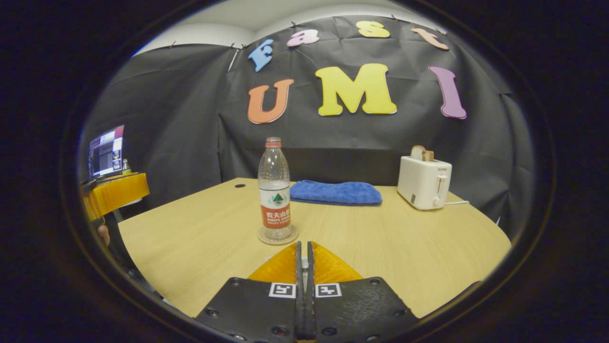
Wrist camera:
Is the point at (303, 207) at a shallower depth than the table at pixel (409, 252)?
no
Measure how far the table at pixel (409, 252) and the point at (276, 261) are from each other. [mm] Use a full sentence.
The vector from the table at pixel (409, 252) to the point at (276, 261) has a length of 253 millimetres.
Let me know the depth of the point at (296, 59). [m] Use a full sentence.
The point at (296, 59) sits 0.687 metres from the camera.
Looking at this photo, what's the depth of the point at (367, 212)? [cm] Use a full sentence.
Seen from the camera, the point at (367, 212) lies at a depth of 40.3 centimetres.
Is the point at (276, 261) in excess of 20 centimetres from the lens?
no
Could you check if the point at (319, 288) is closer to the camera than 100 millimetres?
yes
